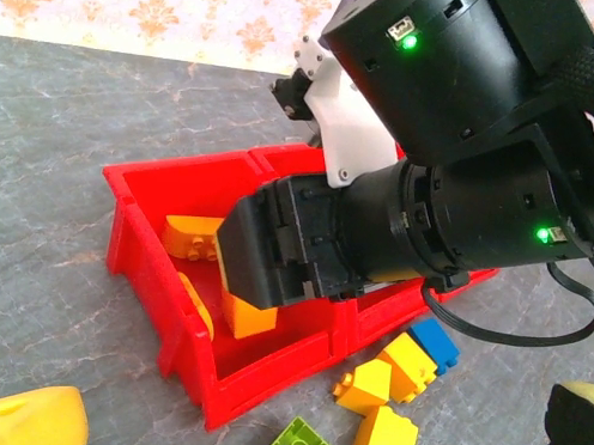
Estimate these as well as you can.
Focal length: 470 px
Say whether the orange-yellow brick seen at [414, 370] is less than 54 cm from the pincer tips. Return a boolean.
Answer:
true
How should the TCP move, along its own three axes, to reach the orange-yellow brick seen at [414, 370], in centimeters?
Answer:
7.9 cm to the right, 18.1 cm down, 21.4 cm forward.
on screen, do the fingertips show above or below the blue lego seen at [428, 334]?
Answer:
Below.
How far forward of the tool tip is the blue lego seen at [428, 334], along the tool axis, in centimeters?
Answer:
Roughly 25.3 cm.
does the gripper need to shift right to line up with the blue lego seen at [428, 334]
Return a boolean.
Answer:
true
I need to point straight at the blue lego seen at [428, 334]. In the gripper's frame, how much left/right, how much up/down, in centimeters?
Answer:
9.7 cm to the right, 17.7 cm down.
